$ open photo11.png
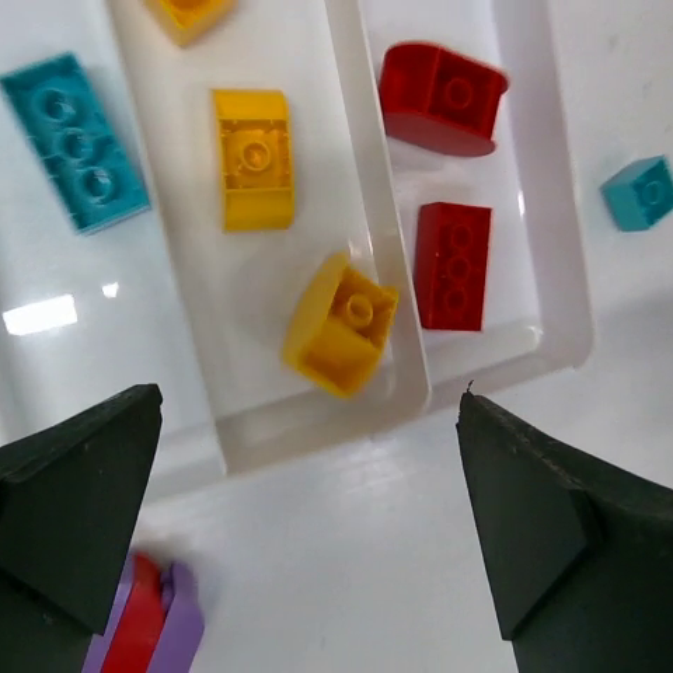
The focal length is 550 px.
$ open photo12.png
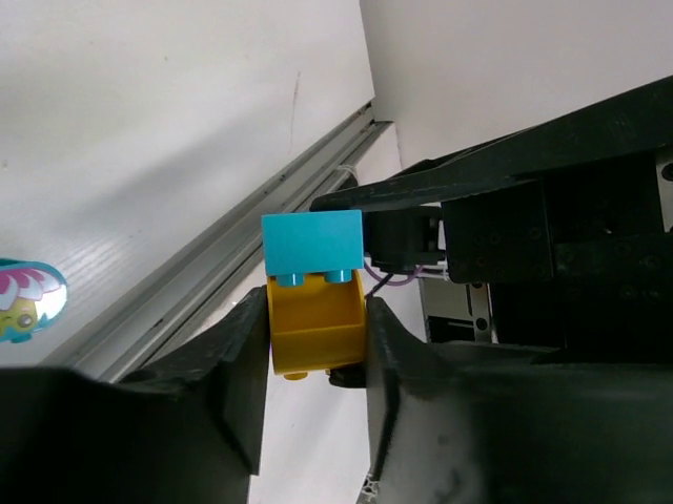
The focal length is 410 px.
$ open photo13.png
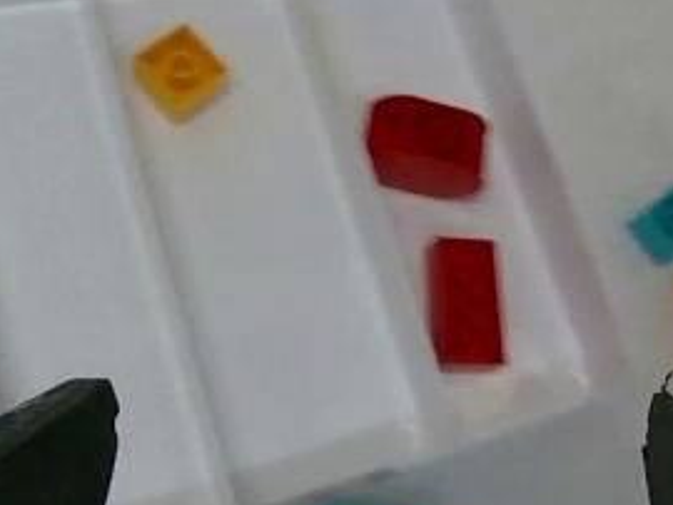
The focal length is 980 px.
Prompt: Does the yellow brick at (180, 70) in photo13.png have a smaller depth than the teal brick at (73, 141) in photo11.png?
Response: no

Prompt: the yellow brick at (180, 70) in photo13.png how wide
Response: 3.7 cm

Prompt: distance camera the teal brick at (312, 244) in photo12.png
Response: 13.2 cm

